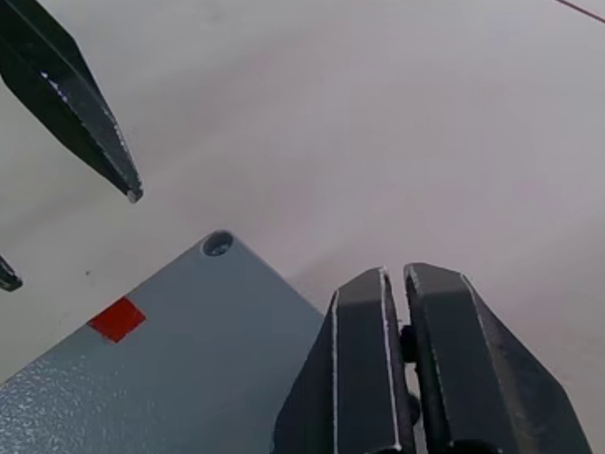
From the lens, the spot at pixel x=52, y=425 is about 12.3 cm away.
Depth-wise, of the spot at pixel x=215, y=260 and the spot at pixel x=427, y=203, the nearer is the spot at pixel x=215, y=260.
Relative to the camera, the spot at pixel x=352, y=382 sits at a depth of 7.3 cm.
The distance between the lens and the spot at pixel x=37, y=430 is 12.3 cm.
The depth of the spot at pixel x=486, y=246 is 20.4 cm.
